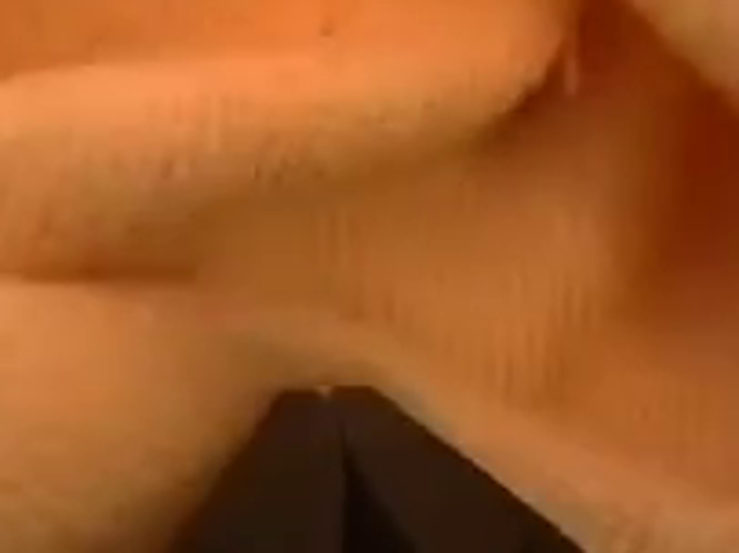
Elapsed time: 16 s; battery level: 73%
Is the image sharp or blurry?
The image is blurry, with little fine detail visible.
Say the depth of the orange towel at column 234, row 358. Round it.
4 inches
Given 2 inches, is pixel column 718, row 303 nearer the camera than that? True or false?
false
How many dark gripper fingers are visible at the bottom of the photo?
Two dark gripper fingers are visible.
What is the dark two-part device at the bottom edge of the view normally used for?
It is normally used for gripping and holding objects.
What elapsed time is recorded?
16 s
